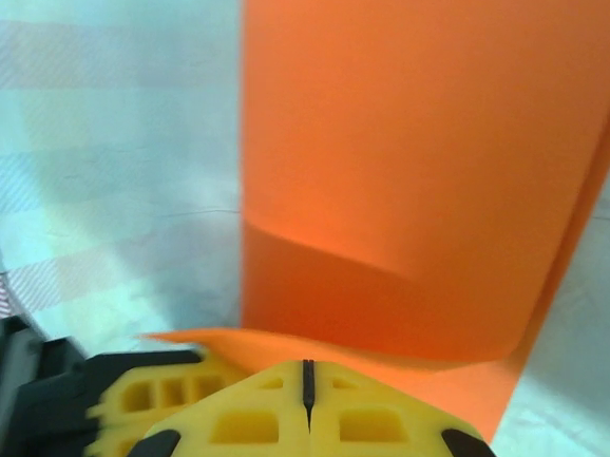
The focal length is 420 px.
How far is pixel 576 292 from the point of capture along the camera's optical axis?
8.0 centimetres

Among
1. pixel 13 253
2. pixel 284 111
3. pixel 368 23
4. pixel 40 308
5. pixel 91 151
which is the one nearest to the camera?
pixel 368 23

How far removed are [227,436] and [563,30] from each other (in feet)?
0.30

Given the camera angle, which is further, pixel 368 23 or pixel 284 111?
pixel 284 111

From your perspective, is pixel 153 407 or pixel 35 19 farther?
pixel 35 19

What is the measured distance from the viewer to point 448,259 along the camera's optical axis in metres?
0.10

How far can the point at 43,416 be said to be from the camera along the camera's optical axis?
12.8 centimetres

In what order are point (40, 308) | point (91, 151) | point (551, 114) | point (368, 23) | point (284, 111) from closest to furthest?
point (551, 114) → point (368, 23) → point (284, 111) → point (91, 151) → point (40, 308)

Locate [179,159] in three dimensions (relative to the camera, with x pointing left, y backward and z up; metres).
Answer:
(0.052, -0.172, 0.028)

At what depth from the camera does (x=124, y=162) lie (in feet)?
0.69

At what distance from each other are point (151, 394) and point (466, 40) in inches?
5.50

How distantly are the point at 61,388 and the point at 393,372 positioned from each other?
0.349 ft

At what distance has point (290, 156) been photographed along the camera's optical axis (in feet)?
0.41

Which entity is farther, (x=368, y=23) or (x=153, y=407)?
(x=153, y=407)

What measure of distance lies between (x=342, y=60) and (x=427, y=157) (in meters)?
0.03

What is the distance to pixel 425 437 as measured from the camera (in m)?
0.06

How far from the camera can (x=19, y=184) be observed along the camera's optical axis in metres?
0.39

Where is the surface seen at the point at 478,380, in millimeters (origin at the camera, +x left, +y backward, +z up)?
(-42, -100, -37)

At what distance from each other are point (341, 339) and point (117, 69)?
6.23 inches

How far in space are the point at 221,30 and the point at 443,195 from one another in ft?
0.30

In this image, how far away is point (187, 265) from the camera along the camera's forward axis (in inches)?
7.45

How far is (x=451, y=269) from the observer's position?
97 mm

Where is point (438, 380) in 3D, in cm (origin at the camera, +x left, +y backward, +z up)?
(-3.5, -10.7, -3.9)
